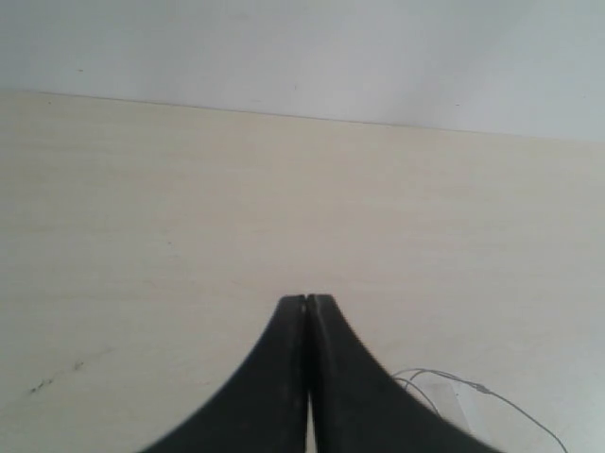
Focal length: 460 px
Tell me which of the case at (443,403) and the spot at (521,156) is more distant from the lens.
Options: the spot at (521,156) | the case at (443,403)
the spot at (521,156)
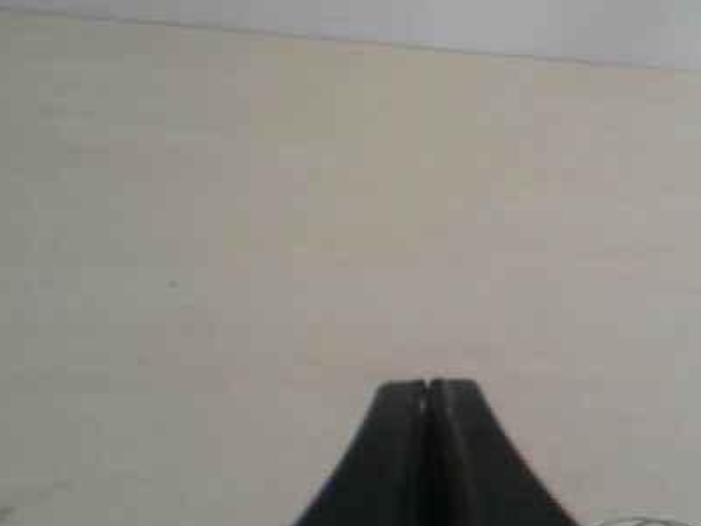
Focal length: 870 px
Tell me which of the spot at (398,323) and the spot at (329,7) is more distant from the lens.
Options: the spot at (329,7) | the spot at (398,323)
the spot at (329,7)
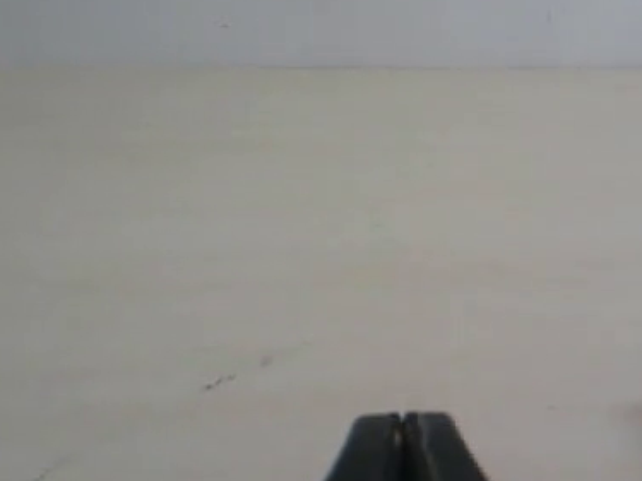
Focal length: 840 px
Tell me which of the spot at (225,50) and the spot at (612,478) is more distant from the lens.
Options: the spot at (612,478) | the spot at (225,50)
the spot at (225,50)
